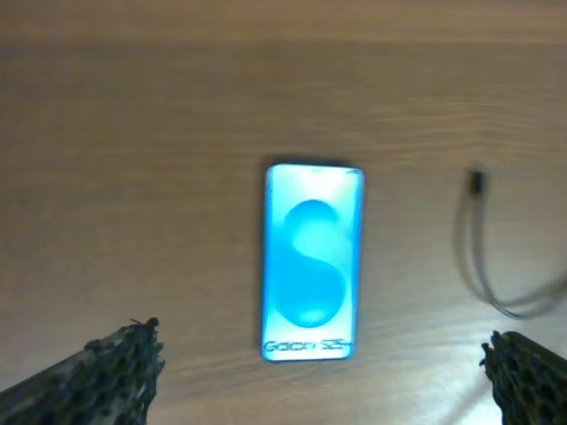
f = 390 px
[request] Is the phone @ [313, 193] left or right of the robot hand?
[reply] Left.
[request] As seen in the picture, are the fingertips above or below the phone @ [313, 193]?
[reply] Below.
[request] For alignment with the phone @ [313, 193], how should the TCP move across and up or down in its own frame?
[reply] Left: 1.4 centimeters / down: 4.6 centimeters.
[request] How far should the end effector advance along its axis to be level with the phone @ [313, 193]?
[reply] 20.6 centimeters.
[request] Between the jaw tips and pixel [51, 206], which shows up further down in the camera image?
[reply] The jaw tips.
